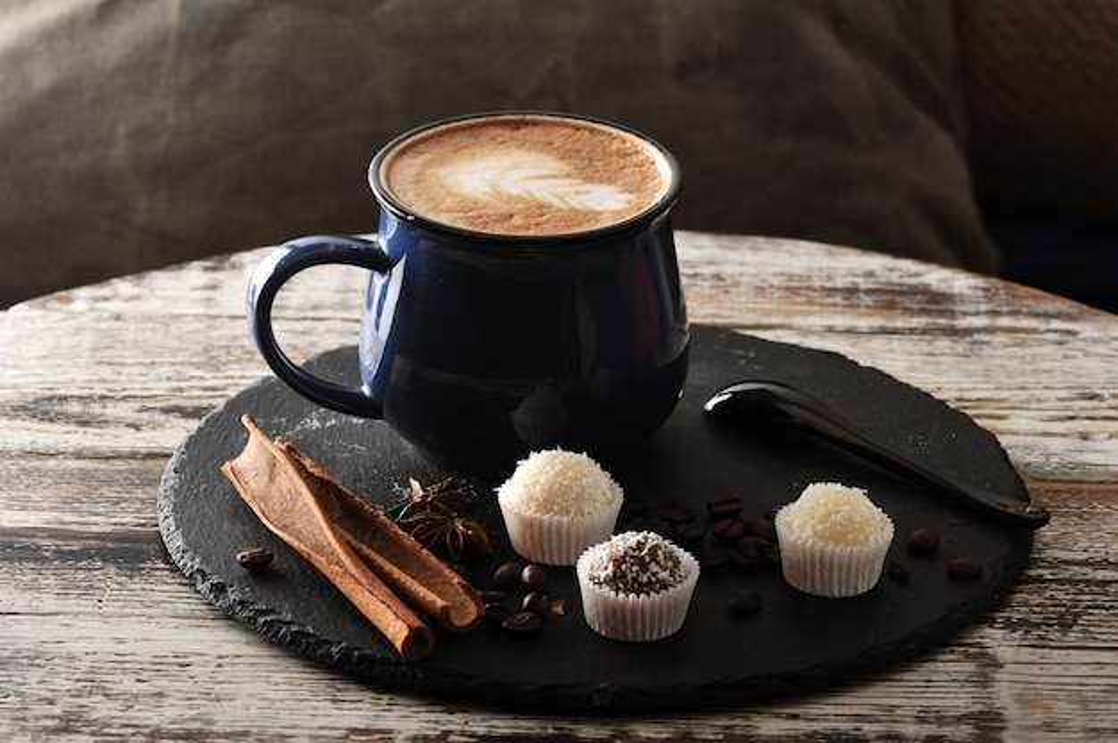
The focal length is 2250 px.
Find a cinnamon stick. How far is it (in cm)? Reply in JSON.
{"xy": [320, 540], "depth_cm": 59.7}
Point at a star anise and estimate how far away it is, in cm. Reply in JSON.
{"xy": [447, 534], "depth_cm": 59.9}
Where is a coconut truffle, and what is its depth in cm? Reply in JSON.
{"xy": [558, 506], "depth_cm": 59.4}
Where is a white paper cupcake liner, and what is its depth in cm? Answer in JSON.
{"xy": [636, 606], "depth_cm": 55.6}
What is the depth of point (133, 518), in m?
0.624
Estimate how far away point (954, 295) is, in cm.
78.6
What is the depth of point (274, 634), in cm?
56.8
